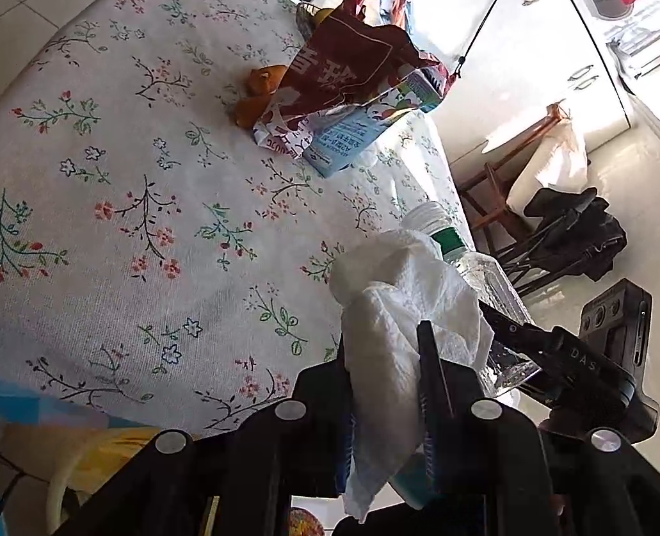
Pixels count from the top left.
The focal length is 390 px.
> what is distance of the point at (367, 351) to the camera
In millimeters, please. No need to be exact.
96
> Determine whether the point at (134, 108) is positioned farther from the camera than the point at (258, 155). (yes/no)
No.
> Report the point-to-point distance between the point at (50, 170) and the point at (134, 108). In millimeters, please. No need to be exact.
73
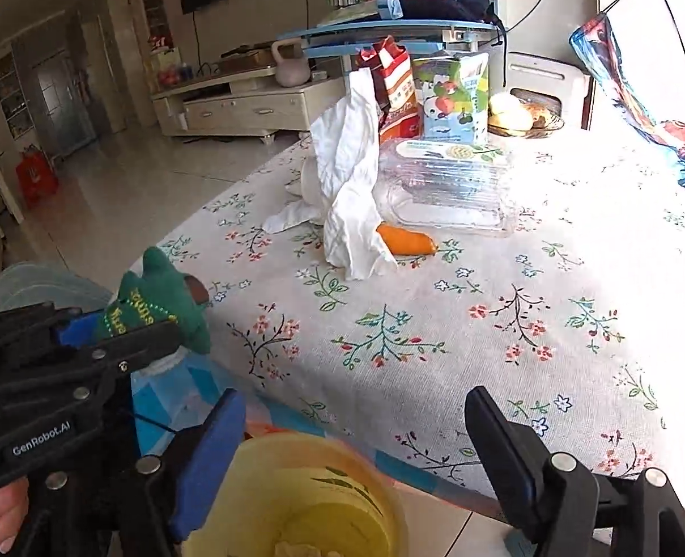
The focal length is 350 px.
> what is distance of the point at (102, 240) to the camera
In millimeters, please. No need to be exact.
1366
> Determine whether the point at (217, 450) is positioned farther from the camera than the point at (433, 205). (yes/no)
No.
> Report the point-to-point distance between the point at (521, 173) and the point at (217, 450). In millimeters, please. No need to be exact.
344
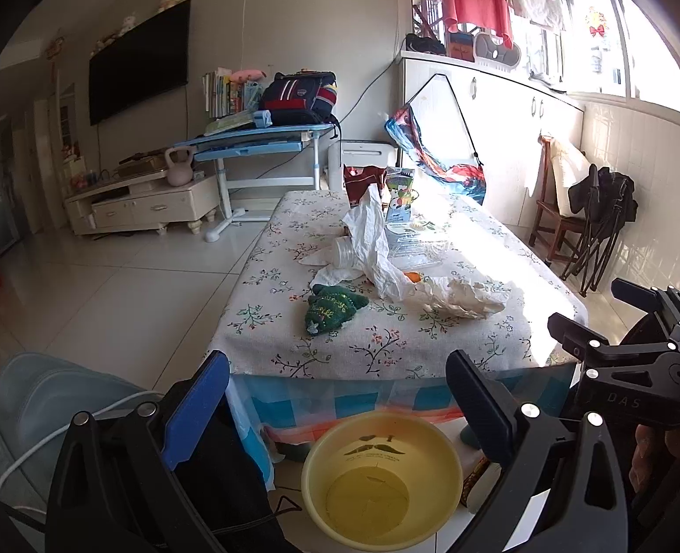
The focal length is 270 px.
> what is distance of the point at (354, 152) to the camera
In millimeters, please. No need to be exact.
1288
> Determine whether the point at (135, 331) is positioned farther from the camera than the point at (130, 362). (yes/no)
Yes.
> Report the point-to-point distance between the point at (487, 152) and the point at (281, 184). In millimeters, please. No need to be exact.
1162
